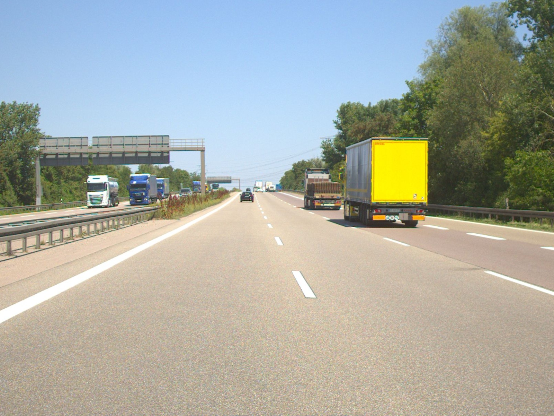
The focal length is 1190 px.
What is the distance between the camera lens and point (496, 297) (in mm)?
17641

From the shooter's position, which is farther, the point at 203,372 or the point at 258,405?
the point at 203,372

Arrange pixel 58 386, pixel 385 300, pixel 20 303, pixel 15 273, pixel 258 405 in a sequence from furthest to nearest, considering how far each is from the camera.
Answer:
1. pixel 15 273
2. pixel 385 300
3. pixel 20 303
4. pixel 58 386
5. pixel 258 405

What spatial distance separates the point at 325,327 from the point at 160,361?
3247mm

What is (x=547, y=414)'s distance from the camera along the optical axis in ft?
27.2

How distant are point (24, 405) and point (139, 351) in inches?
116

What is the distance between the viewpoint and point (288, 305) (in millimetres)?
16056

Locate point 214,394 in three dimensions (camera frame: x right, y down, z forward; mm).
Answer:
(-473, 1394, 8961)

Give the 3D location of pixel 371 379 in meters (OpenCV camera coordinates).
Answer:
(0.78, 1.41, 9.83)

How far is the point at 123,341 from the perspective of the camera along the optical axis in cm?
1208

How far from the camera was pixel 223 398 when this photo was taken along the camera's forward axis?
29.2 feet

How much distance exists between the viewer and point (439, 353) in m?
11.5

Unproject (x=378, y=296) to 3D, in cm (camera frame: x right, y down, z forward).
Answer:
(152, 131, 1760)

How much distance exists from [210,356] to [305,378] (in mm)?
1473

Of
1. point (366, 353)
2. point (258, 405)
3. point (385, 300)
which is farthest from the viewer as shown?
point (385, 300)

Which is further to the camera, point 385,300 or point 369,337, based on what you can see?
point 385,300

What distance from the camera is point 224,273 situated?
22199 millimetres

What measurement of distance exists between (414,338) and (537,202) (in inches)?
2013

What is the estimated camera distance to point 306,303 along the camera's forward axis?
54.0ft

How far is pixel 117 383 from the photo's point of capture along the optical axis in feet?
31.2

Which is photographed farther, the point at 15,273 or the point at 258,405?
the point at 15,273

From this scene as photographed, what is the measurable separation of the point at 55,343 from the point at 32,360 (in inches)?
45.6

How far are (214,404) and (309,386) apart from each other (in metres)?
1.06
